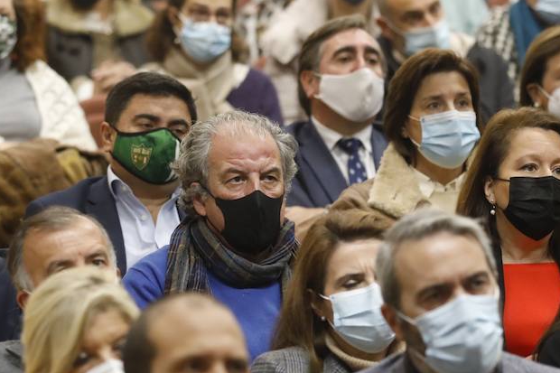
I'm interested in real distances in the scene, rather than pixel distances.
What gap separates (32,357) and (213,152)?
7.18 ft

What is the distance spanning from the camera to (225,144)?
776 cm

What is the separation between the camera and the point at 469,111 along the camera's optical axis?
8.94 metres

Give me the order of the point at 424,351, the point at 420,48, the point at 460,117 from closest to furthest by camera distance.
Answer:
the point at 424,351, the point at 460,117, the point at 420,48

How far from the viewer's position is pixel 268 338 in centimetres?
740

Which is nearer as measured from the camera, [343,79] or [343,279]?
[343,279]

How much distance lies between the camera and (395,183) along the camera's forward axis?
885 cm

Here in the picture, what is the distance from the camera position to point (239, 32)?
1163cm

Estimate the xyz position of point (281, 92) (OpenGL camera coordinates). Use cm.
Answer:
(0, 31, -1221)

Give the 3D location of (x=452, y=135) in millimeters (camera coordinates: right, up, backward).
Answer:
(412, 123, -8868)

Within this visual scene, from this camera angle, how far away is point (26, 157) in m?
9.80

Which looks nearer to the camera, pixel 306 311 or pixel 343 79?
pixel 306 311

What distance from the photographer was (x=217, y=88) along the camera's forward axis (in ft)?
37.0

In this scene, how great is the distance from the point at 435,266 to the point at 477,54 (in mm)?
5367

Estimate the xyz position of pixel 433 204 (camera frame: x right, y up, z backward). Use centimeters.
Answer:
(36, -4, -882)

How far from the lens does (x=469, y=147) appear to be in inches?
352

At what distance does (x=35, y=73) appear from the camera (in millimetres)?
11558

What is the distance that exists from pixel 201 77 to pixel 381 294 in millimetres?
5290

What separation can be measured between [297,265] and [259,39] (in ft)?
23.0

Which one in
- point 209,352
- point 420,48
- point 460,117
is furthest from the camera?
point 420,48

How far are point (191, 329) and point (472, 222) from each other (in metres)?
1.15

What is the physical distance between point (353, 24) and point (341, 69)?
327mm

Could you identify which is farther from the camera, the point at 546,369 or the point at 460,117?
the point at 460,117
